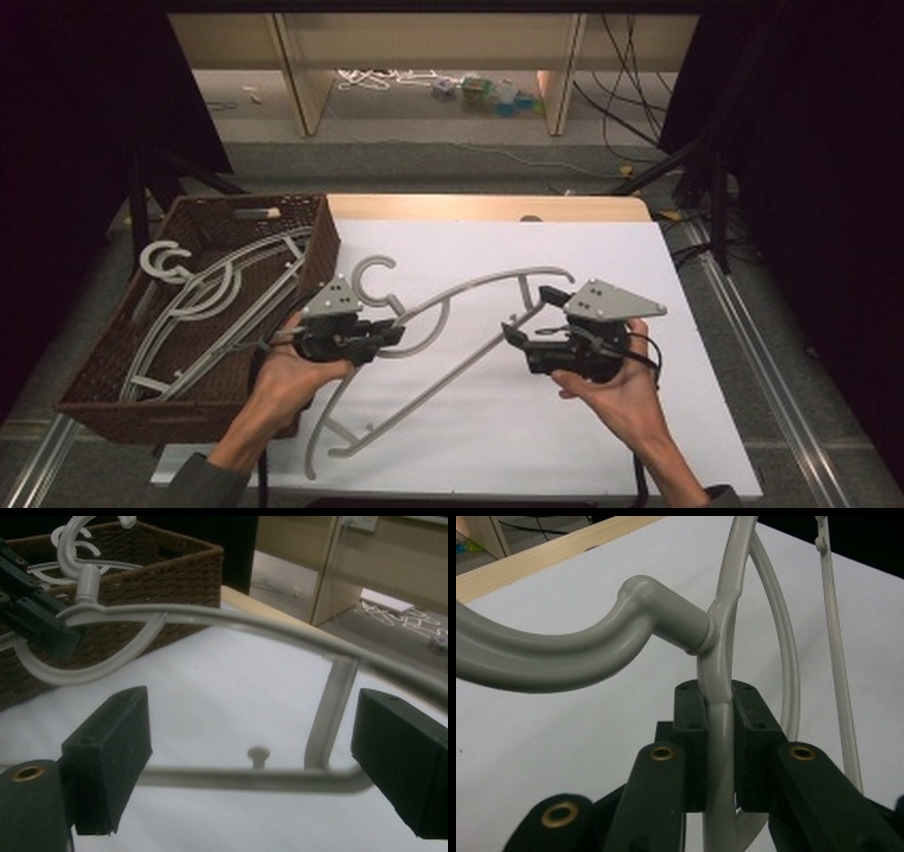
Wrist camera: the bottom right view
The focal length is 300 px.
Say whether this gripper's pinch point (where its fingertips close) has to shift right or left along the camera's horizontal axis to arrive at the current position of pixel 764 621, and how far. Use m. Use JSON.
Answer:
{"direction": "right", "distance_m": 0.091}

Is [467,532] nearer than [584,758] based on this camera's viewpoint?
No

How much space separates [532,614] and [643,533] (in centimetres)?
24.2

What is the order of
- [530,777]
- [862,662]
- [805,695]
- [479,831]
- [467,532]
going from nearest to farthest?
[479,831] < [530,777] < [805,695] < [862,662] < [467,532]

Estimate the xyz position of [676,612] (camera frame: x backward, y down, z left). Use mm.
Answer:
(-73, -17, 1)

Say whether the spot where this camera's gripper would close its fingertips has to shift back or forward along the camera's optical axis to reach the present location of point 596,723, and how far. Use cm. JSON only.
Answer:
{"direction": "forward", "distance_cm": 15.3}

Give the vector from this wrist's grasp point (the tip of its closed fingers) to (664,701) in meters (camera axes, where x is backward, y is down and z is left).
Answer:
(-0.171, 0.009, 0.028)

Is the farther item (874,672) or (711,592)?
(711,592)

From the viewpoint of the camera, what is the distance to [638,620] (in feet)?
0.226

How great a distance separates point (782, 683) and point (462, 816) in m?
0.287

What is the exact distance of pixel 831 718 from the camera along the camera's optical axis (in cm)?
28.3

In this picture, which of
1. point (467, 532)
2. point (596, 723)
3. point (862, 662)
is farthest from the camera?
point (467, 532)

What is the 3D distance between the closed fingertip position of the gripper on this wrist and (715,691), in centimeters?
3.3

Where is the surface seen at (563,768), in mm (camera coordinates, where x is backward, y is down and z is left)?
(-239, 66, 91)

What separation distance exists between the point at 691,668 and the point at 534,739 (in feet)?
0.517

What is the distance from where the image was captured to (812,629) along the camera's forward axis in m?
0.361

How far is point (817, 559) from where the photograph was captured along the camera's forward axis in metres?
0.469

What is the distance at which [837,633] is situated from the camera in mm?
346

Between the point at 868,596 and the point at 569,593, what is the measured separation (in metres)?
0.400

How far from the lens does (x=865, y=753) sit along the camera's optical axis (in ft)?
0.857

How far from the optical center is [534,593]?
0.374 m

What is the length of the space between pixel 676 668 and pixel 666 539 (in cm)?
27.4

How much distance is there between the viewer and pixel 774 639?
348mm

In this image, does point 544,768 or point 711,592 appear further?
point 711,592

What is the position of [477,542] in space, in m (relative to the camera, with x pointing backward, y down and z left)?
(-1.670, -0.774, 1.101)

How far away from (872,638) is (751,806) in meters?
0.369

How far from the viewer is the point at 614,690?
0.951ft
